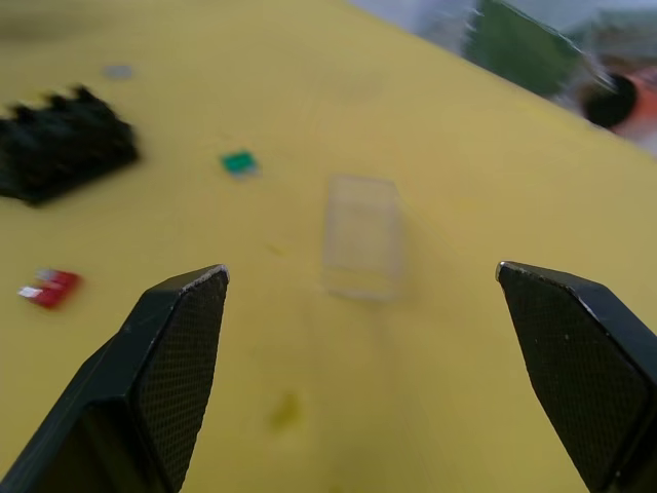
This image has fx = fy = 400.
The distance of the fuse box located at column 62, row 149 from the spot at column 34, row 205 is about 32 millimetres.
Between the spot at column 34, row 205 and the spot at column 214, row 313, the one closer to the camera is the spot at column 214, row 313.
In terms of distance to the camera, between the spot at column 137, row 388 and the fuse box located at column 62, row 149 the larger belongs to the fuse box located at column 62, row 149.
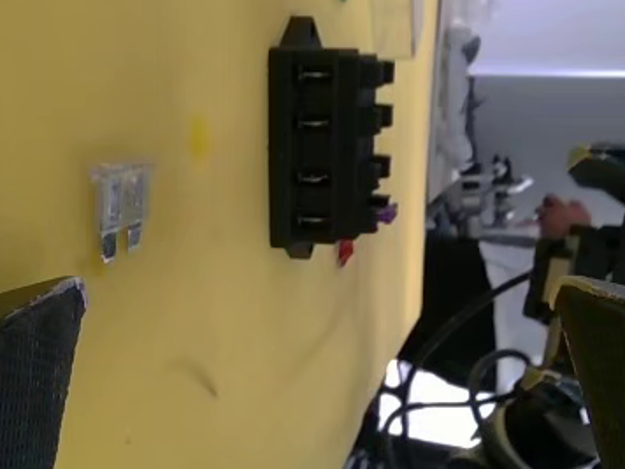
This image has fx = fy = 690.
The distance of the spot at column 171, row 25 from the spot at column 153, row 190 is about 41 millimetres.
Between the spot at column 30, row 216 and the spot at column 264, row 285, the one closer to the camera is the spot at column 30, row 216.
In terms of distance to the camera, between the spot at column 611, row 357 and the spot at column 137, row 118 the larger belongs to the spot at column 137, row 118.
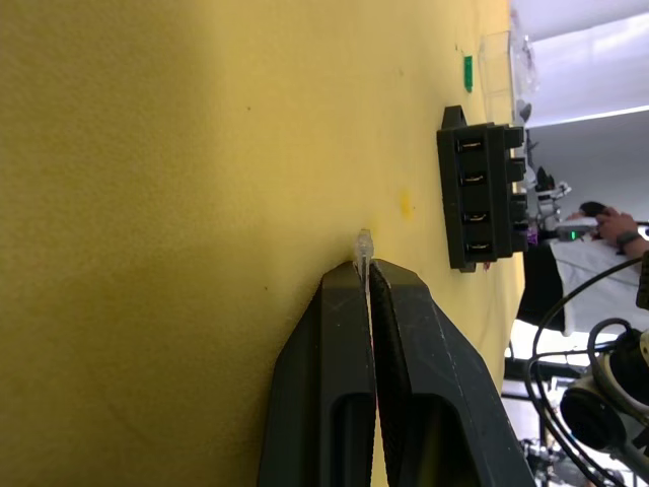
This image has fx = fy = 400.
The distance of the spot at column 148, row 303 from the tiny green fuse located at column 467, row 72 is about 281 millimetres.
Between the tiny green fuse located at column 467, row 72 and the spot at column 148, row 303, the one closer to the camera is the spot at column 148, row 303.
